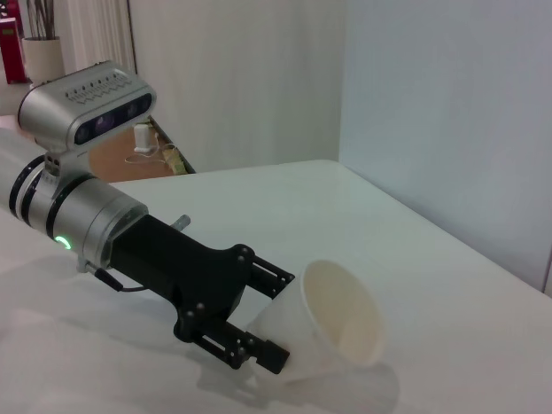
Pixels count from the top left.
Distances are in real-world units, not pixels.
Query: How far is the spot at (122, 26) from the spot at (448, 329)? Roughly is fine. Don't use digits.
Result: two hundred seventy-nine centimetres
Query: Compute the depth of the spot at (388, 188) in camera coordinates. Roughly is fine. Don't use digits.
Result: seventy-six centimetres
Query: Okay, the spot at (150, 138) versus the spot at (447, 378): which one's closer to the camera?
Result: the spot at (447, 378)
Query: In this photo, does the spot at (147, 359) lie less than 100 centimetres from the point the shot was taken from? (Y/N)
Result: Y
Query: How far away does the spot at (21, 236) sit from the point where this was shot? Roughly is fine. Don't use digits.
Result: sixty-one centimetres
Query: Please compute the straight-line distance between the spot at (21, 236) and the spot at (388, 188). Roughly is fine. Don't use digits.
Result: forty-seven centimetres
